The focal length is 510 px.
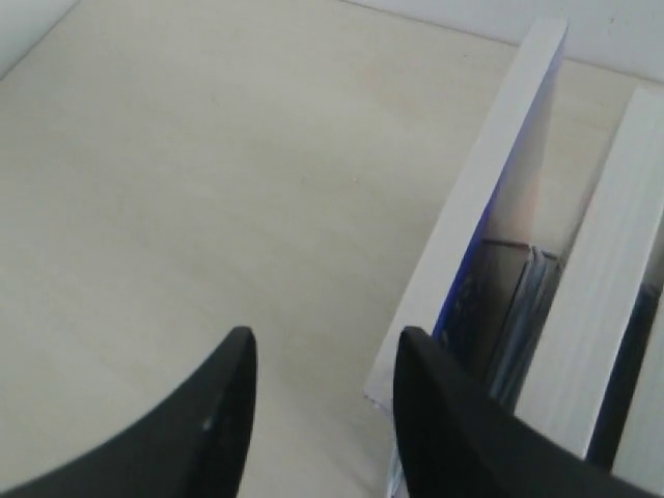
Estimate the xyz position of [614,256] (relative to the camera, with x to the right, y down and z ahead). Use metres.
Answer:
(0.075, 0.008, 0.136)

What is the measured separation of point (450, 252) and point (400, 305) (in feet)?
0.070

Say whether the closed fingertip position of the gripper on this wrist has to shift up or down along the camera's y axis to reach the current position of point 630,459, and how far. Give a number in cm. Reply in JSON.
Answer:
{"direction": "down", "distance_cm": 2.0}

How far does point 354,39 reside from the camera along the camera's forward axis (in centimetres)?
48.8

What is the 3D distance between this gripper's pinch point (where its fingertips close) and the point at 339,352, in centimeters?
23.6

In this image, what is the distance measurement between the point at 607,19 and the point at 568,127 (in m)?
0.081

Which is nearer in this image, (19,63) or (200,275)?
(200,275)

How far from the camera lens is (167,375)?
0.365 metres

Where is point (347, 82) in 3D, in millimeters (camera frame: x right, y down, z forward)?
(15, -132, 464)

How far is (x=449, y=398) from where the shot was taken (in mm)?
86

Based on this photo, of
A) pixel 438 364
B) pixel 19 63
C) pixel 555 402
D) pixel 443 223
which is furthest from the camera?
pixel 19 63

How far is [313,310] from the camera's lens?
0.367m

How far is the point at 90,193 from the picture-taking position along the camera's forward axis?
1.505 feet

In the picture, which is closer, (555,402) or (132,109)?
(555,402)

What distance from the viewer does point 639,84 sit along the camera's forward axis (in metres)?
0.407

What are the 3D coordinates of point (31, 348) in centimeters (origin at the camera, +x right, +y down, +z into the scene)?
(-22.9, 9.2, 39.6)

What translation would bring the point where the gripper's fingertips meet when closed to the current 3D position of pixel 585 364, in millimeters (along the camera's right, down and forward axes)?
(62, 1, 5)

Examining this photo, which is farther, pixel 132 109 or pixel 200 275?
pixel 132 109

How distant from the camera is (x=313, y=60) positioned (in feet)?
1.591

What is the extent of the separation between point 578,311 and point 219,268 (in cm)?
30.6

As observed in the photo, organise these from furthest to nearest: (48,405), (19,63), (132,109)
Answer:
(19,63) → (132,109) → (48,405)

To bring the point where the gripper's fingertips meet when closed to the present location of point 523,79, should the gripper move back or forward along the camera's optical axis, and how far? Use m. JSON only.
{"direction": "forward", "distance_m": 0.051}

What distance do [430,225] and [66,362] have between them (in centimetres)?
28.9

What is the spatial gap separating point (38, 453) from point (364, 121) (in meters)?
0.348

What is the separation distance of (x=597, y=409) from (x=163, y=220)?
1.224 feet

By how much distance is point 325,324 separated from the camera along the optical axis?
0.361 metres

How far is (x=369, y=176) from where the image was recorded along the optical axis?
0.412 metres
